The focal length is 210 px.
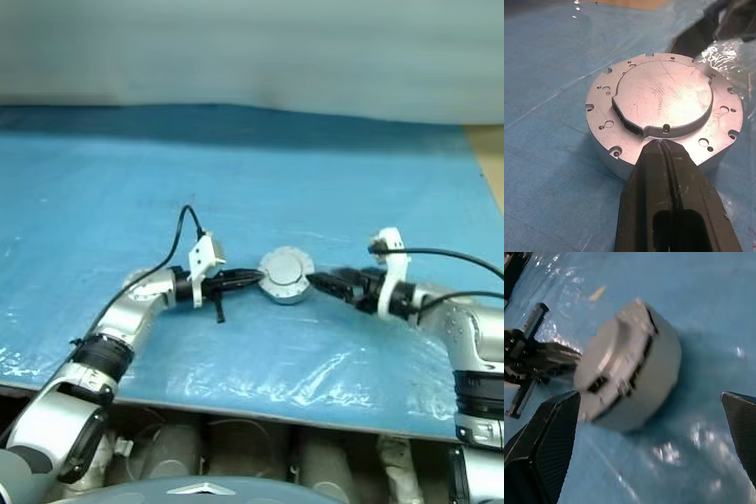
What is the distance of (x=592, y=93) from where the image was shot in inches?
5.21

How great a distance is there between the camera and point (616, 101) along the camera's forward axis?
0.393 feet

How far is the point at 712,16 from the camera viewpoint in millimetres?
154

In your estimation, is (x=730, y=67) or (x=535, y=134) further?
(x=730, y=67)

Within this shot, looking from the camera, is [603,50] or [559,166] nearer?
[559,166]

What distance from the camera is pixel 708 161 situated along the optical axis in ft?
0.34

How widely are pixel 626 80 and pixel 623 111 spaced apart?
26 millimetres

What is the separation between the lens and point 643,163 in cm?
7.4

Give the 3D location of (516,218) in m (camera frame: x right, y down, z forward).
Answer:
(-0.061, 0.050, 0.111)

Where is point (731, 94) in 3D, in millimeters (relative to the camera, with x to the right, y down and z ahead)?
(65, -20, 127)

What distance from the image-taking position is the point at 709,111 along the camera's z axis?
116mm

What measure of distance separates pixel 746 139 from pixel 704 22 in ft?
0.32

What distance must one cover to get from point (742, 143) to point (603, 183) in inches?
4.23

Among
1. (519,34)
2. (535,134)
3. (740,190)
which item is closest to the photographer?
(740,190)

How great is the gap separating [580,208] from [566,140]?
0.06 metres

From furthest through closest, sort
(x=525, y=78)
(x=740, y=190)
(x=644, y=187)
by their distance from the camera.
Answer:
(x=525, y=78) → (x=740, y=190) → (x=644, y=187)

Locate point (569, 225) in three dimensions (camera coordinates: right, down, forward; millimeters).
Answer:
(-31, 52, 108)

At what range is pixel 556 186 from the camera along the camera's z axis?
125mm

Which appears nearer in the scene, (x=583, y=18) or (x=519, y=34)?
(x=519, y=34)

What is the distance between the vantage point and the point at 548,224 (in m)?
0.11

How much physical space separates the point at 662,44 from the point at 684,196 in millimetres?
293

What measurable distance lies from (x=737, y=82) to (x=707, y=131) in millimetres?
147

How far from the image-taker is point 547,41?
12.60 inches
